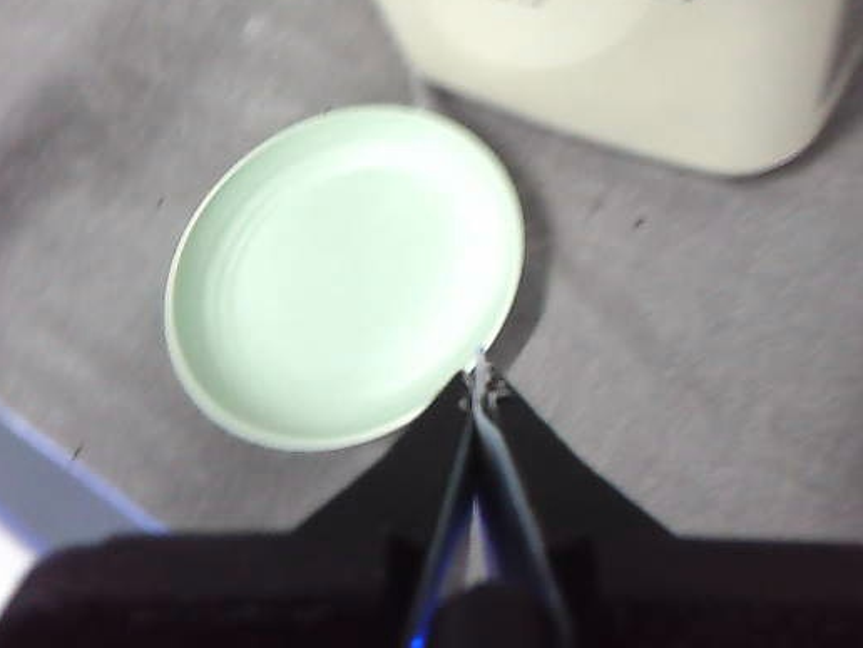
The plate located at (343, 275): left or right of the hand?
Left.
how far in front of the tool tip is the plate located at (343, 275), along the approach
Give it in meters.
0.267 meters.
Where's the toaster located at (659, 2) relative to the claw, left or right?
Right.
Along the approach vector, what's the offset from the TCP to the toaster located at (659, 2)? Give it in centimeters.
19.1 centimeters.
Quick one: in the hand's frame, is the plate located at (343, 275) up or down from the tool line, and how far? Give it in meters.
Down by 0.095 meters.
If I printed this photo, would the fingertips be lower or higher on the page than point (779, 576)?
Higher.
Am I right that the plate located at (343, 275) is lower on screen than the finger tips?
No.
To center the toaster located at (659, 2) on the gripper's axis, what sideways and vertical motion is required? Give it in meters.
Right by 0.071 meters, then up by 0.054 meters.
